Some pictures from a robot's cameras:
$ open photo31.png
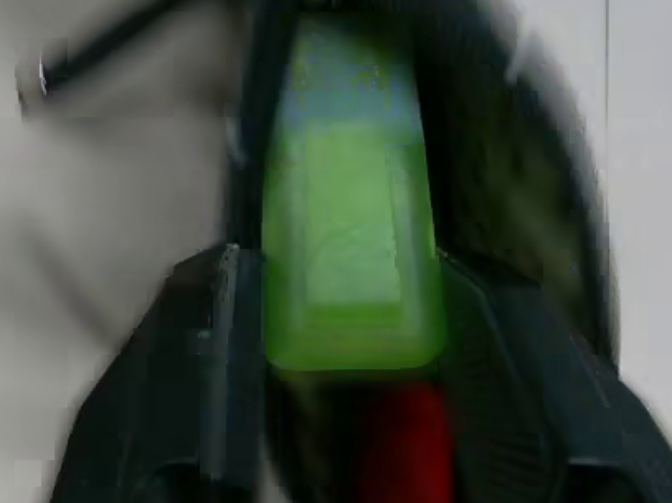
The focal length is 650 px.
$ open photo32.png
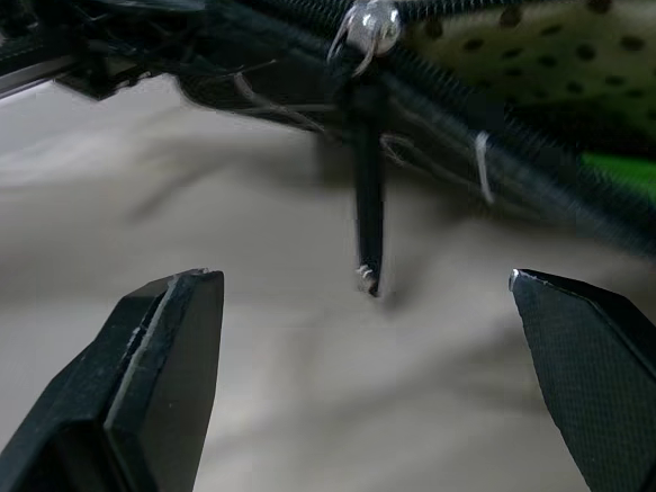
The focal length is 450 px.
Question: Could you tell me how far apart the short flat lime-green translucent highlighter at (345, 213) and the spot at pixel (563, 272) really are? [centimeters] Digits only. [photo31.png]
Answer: 3.6

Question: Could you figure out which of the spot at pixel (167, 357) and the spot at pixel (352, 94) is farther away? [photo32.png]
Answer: spot at pixel (352, 94)

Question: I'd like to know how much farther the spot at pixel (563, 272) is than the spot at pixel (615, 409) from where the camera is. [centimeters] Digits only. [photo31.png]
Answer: 3.6

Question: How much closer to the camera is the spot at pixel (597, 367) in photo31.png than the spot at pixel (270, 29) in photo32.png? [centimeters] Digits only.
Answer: 2.7

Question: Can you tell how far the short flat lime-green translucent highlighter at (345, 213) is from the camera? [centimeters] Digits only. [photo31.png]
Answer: 9.2

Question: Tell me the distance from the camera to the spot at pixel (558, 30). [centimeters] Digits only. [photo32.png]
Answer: 8.5

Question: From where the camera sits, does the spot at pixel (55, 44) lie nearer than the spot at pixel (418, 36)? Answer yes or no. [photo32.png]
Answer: no

